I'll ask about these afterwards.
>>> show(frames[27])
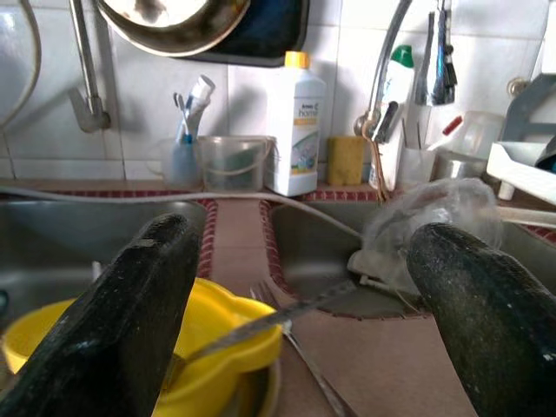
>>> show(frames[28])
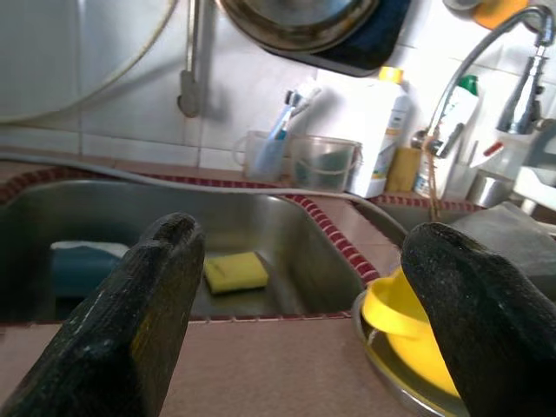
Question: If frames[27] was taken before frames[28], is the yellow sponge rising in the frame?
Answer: no

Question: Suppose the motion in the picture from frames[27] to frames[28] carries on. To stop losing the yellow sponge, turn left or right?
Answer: left

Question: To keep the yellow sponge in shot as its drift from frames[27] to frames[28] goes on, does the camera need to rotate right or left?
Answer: left

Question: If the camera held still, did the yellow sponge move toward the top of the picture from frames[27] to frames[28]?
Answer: no

